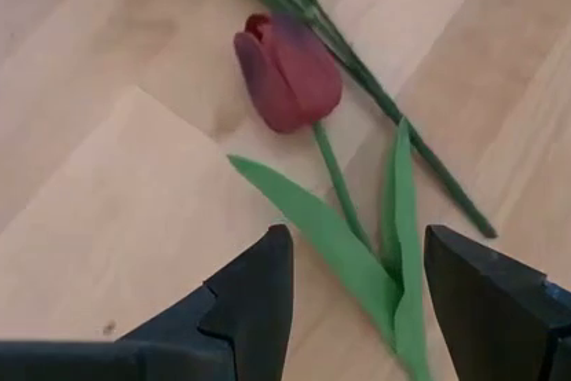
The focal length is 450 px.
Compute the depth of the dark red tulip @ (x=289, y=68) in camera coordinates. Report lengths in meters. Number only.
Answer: 0.160
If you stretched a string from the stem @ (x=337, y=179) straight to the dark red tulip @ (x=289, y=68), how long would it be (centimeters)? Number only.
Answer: 5.2
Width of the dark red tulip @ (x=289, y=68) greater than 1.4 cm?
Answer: Yes
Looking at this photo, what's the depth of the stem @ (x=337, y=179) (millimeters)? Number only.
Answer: 188
